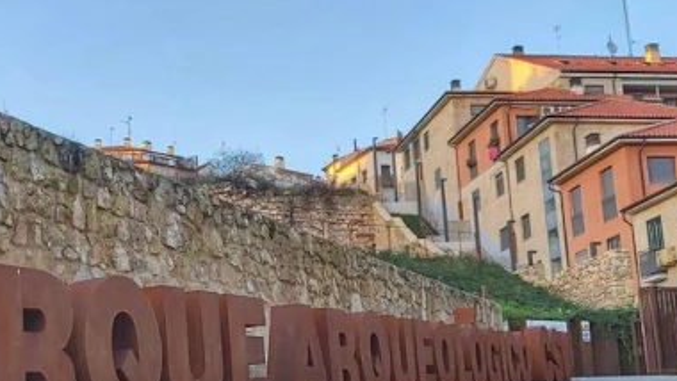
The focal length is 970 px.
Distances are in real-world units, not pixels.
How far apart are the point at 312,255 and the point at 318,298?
49cm

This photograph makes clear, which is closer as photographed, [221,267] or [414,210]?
[221,267]

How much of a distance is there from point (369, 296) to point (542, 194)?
32.3m

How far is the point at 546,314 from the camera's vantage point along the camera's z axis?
1162 inches

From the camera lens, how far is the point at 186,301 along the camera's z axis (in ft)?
20.1

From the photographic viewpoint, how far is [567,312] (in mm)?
30450

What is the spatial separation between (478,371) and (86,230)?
684 centimetres

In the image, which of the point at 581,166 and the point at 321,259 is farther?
the point at 581,166

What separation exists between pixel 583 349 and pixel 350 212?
1308 centimetres

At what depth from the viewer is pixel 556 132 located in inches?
1684

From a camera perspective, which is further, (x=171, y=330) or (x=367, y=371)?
(x=367, y=371)

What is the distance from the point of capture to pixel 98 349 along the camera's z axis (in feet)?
16.7

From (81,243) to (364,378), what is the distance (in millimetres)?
2975

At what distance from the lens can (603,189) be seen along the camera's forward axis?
129 feet

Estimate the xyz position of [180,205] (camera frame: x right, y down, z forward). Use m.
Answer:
(-1.37, 0.13, 8.39)

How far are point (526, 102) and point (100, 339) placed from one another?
4351 centimetres

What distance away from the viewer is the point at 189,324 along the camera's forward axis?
20.1 ft

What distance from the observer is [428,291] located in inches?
624

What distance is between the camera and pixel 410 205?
52880mm

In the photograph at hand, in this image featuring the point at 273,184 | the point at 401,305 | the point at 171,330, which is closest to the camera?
the point at 171,330

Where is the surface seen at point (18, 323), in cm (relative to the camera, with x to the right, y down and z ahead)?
(-153, 64, 450)

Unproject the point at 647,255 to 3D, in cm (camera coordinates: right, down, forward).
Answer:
(1049, 229, 3538)

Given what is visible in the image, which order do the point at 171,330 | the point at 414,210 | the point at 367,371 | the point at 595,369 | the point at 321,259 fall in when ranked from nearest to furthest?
1. the point at 171,330
2. the point at 367,371
3. the point at 321,259
4. the point at 595,369
5. the point at 414,210
